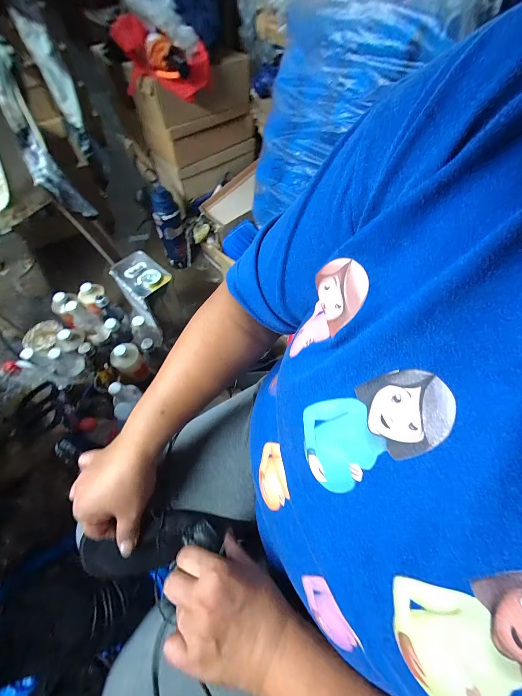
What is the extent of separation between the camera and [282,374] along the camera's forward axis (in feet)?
0.689

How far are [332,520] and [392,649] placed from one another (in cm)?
6.6

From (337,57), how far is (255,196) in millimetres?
346

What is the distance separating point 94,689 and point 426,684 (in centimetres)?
75.1

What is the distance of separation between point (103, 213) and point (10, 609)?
123.2cm

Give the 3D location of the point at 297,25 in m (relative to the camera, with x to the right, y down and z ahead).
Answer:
(0.069, -0.609, 0.507)

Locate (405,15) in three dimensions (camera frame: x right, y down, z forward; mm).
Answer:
(211, -487, 394)

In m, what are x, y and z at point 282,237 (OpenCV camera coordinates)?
(0.018, -0.089, 0.216)

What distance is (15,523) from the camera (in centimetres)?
40.7

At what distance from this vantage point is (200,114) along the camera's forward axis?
2.536ft

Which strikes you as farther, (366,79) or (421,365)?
(366,79)

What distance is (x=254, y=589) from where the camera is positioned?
0.243m

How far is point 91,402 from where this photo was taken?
65.1 centimetres

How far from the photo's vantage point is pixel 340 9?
42.0 cm

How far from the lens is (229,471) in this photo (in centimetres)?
32.8

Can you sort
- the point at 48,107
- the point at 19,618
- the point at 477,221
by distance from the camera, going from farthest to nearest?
the point at 48,107, the point at 19,618, the point at 477,221

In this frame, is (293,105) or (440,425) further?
(293,105)

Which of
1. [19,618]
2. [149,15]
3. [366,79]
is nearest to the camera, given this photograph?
[366,79]

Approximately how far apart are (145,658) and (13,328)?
0.919m

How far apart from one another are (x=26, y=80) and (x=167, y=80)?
447 millimetres

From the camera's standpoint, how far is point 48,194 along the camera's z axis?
668 mm

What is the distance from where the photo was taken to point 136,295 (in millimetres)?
737

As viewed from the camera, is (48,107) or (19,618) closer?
(19,618)
